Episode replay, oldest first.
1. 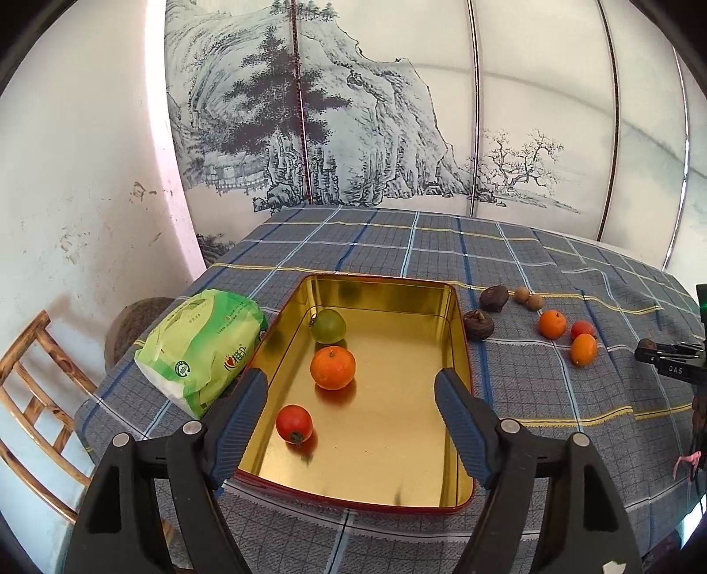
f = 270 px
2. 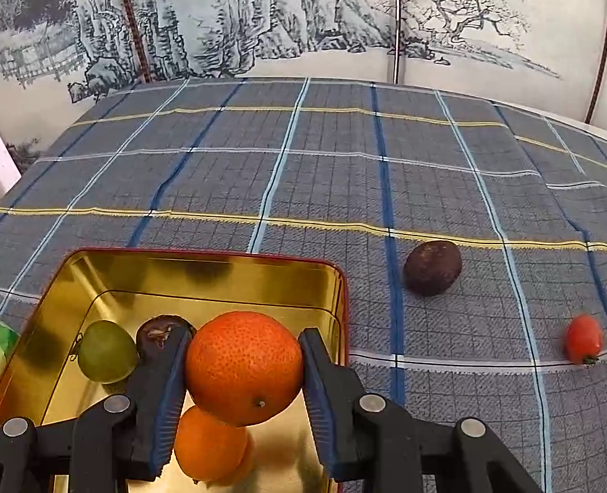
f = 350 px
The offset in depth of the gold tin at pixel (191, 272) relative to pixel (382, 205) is -9.5cm.
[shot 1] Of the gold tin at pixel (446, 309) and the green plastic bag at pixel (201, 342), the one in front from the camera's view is the green plastic bag.
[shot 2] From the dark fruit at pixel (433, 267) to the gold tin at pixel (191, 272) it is 15.3cm.
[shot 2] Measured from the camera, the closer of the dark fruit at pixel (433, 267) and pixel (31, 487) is pixel (31, 487).
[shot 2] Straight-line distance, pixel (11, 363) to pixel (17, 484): 14.2cm.
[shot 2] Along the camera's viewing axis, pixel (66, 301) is 18.4cm out.
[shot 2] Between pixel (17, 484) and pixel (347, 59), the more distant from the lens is pixel (347, 59).
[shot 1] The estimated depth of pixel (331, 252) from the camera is 47.8cm.
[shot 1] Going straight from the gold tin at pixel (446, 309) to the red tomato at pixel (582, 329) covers 18.7cm.
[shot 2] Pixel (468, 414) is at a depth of 17.2cm.
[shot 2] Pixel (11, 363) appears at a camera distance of 13.2cm.
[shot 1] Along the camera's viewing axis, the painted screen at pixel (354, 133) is 65.7cm out.
